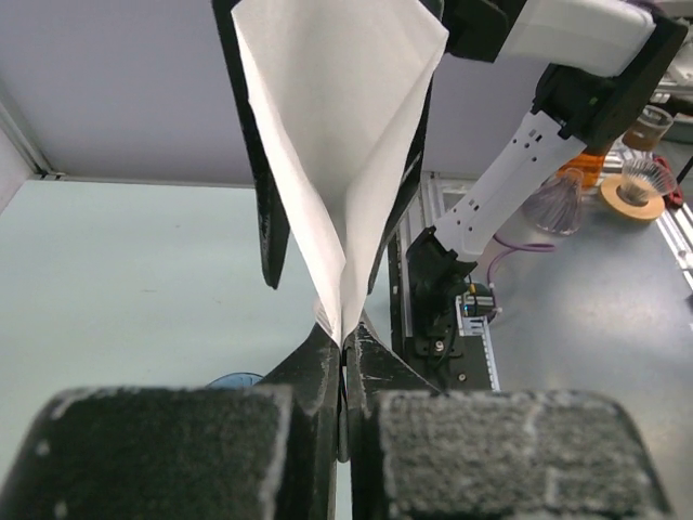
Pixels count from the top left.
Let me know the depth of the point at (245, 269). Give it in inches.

28.1 in

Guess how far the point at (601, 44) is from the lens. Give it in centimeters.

35.5 cm

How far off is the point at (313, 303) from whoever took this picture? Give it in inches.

26.6 in

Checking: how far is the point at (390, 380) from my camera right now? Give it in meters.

0.082 m

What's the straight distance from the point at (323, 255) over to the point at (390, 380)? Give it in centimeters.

3.7 cm

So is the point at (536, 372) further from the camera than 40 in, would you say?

No

